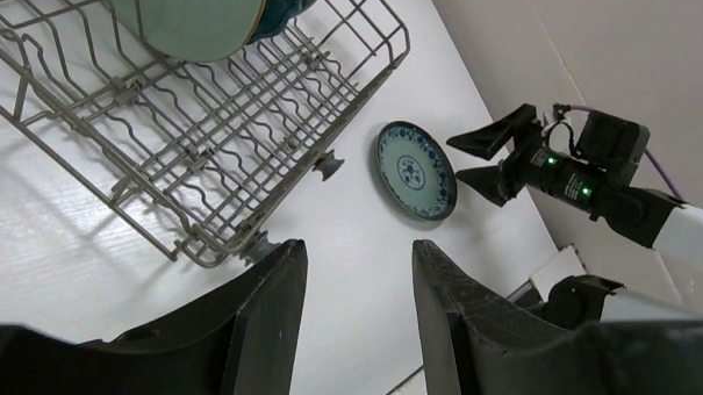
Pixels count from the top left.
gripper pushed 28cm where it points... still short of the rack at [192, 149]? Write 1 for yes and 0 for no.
0
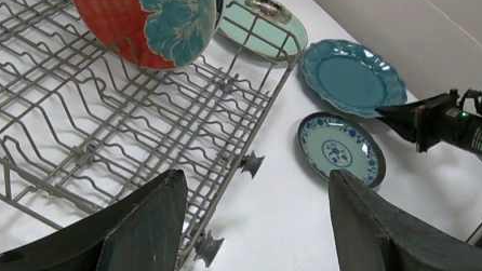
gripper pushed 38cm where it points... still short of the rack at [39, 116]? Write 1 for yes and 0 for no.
0
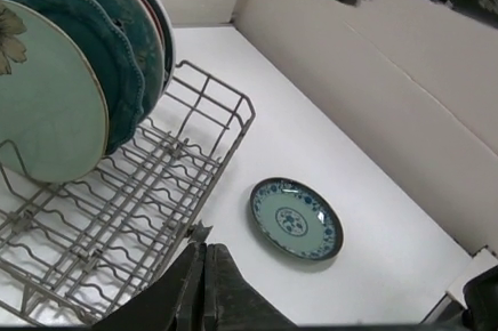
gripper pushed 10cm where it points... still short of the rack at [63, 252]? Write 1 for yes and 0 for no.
1
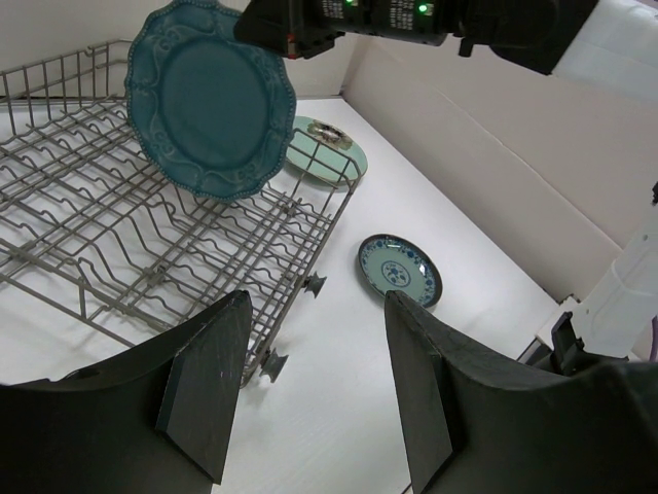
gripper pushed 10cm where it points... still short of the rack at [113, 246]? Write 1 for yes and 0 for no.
1
